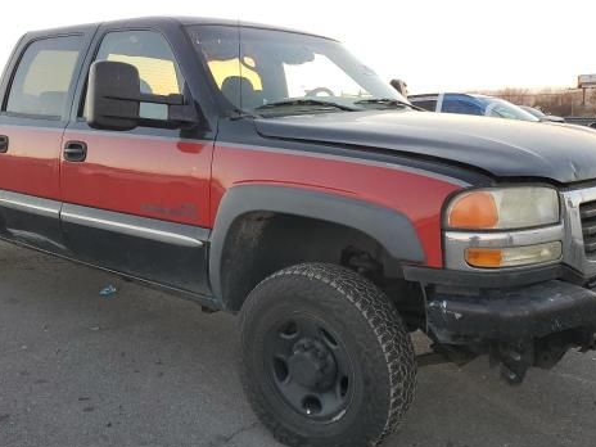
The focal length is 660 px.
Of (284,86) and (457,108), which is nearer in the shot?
(284,86)

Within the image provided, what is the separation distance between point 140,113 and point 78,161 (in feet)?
2.03

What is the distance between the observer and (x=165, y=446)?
9.46 ft

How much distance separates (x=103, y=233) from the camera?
3593mm

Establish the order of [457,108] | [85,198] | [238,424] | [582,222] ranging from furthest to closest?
[457,108]
[85,198]
[238,424]
[582,222]

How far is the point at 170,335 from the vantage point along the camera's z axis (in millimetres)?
4234

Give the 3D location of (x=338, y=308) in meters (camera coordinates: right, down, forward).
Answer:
(0.16, 0.33, 2.60)

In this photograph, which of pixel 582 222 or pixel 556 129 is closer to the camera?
pixel 582 222

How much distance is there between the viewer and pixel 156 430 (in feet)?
9.89

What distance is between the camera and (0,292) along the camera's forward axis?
5092mm

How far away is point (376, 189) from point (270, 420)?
1.16 meters

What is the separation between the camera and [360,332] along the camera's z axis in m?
2.55

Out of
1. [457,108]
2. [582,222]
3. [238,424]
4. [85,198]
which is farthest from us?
[457,108]

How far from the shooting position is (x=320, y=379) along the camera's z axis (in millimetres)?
2759

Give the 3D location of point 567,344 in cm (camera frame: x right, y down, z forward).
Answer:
(103, 46, 259)

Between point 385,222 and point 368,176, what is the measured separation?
20cm

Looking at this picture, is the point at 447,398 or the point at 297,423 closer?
the point at 297,423

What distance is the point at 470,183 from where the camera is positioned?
2.36m

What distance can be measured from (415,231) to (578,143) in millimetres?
954

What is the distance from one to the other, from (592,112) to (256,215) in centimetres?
4038

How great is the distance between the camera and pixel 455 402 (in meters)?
3.36

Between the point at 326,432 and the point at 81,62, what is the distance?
2.56m

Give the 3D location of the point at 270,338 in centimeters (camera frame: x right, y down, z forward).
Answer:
(-12, 50, 286)
